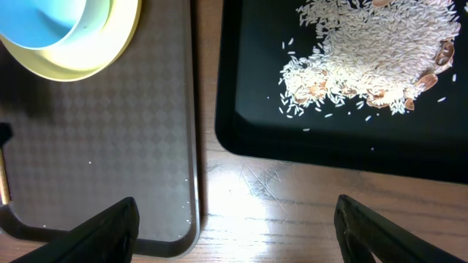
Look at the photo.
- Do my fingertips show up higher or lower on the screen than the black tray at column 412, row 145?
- lower
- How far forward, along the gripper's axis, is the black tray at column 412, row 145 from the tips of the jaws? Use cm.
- ~12.5 centimetres
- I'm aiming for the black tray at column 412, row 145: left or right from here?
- right
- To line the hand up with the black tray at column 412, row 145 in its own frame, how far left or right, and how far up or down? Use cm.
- right 16.9 centimetres, down 3.3 centimetres
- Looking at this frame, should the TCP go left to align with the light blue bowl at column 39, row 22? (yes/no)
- yes
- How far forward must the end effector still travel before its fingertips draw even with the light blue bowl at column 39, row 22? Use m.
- ~0.212 metres
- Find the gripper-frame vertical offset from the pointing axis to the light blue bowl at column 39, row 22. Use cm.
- up 7.2 centimetres
